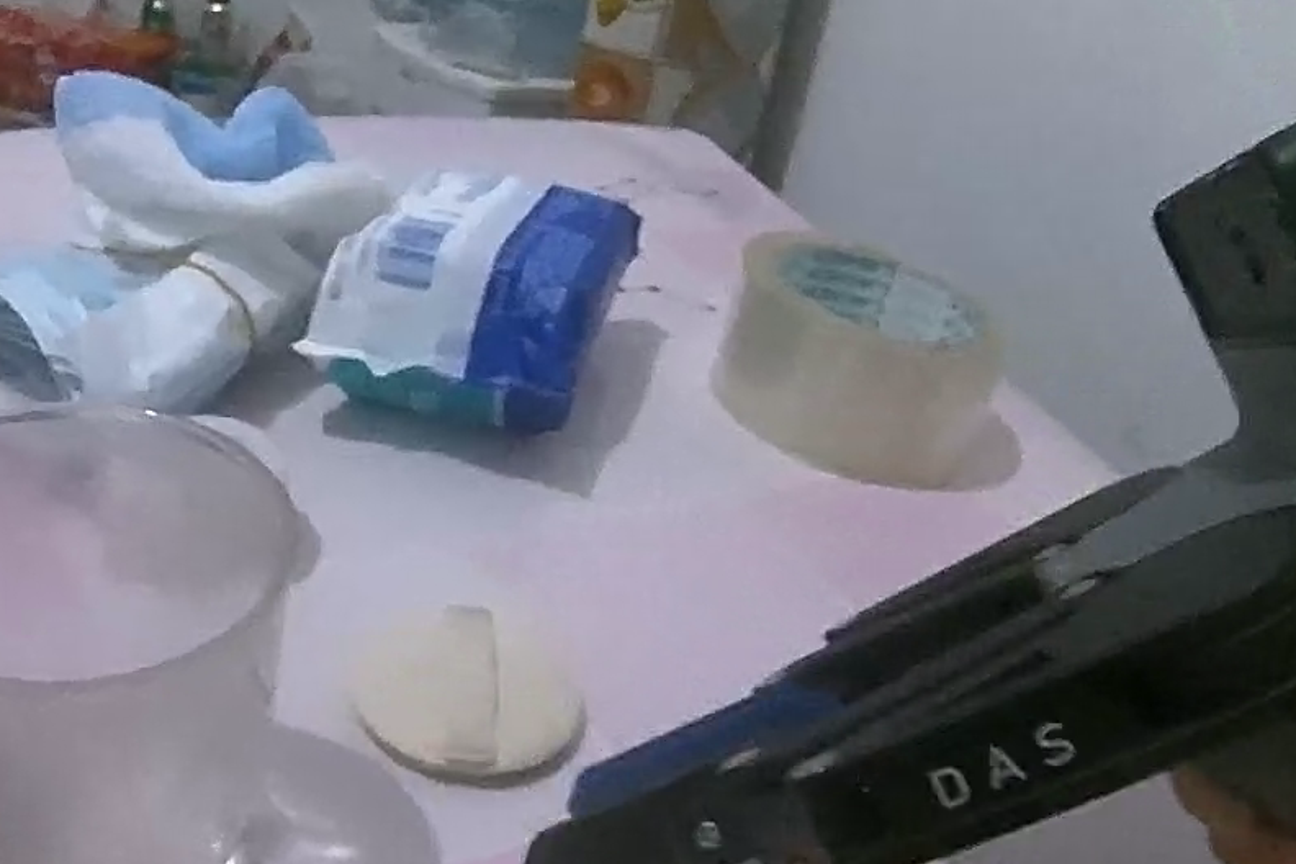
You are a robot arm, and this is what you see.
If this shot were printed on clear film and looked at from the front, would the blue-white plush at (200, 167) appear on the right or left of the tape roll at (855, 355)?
left
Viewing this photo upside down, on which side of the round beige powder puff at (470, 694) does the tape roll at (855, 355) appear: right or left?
left
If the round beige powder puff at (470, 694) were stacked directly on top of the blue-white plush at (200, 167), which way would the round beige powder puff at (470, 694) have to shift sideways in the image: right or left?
left
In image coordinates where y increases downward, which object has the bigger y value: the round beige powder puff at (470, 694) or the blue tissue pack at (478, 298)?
the round beige powder puff
